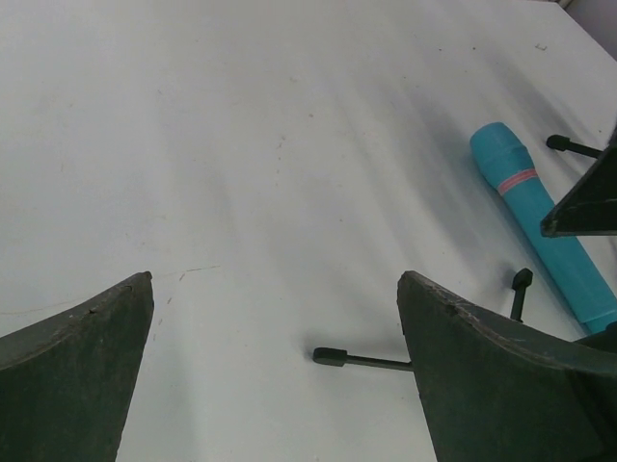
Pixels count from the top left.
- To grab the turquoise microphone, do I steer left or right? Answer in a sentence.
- The turquoise microphone is positioned to the gripper's right.
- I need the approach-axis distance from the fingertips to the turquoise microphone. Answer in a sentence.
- Moving straight along its axis, the tool tip reaches the level of the turquoise microphone after 22.5cm.
